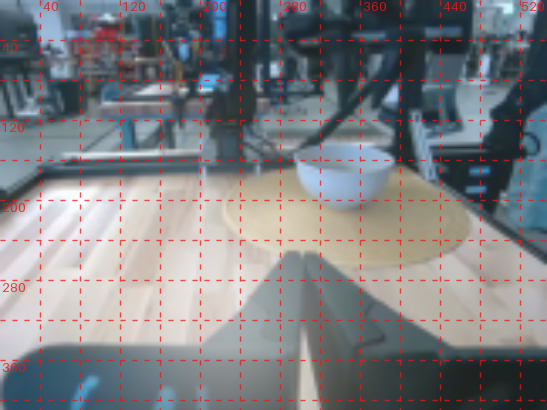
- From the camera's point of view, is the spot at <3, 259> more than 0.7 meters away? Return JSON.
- {"result": false}
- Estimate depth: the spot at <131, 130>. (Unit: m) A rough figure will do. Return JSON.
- {"result_m": 1.70}
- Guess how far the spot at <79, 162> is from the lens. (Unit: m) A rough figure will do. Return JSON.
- {"result_m": 0.78}
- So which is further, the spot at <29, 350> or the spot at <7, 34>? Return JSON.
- {"result": "spot at <7, 34>"}
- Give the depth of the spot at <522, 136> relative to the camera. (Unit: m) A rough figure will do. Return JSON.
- {"result_m": 0.77}
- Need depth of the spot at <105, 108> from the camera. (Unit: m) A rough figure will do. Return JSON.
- {"result_m": 1.58}
